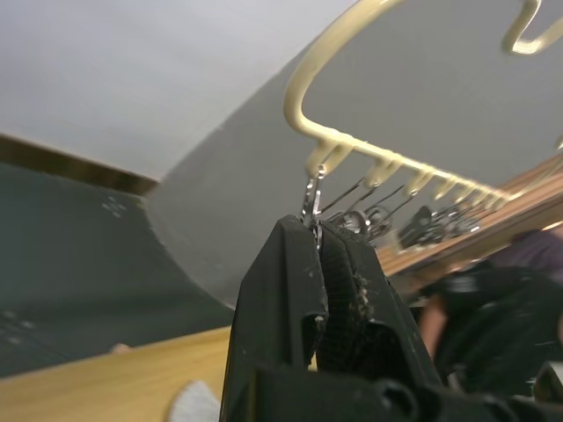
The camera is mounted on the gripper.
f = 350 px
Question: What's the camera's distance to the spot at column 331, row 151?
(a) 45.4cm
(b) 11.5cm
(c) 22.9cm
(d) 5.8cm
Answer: (b)

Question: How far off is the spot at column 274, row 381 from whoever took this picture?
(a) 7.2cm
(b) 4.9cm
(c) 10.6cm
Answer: (b)

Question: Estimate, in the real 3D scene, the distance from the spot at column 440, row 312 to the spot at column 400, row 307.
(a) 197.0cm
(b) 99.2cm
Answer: (b)

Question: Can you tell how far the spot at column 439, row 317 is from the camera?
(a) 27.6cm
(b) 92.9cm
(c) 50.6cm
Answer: (b)

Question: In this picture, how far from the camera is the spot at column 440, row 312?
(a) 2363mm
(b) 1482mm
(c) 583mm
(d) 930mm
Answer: (d)

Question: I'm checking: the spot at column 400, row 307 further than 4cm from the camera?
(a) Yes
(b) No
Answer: (a)

